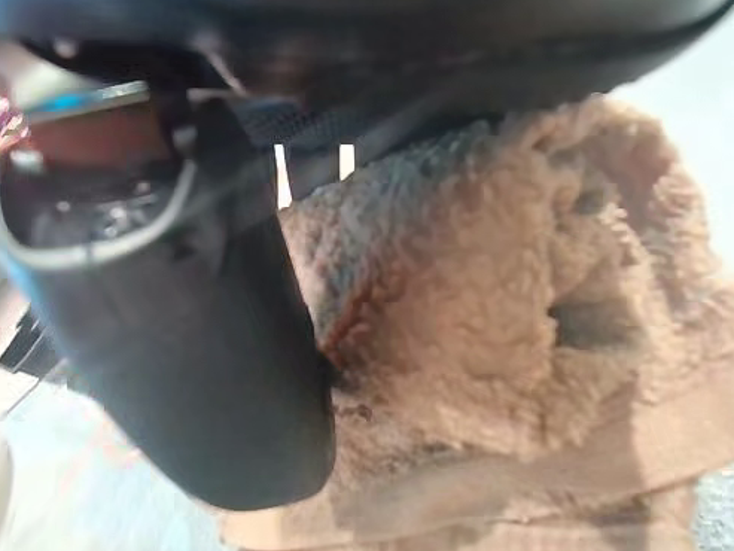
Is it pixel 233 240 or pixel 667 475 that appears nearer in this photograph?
pixel 233 240

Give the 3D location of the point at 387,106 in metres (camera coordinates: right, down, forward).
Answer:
(0.003, -0.023, 0.061)

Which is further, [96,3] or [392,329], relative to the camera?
[392,329]

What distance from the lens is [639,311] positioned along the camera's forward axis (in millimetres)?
78

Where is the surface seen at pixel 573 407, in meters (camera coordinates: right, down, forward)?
(0.035, 0.022, 0.078)

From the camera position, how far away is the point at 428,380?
0.074 metres

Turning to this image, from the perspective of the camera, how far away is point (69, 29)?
45 millimetres

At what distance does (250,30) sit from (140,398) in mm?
48

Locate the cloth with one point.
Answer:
[505,316]

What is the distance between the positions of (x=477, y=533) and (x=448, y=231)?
65 millimetres

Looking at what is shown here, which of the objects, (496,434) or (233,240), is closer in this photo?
(233,240)

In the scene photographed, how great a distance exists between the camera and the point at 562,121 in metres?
0.065

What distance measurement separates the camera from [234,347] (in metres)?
0.060

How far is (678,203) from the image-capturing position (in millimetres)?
77

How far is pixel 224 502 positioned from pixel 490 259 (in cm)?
5.7

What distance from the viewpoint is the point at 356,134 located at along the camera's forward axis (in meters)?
0.066

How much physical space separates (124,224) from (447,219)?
0.043 metres

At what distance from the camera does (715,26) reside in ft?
0.186
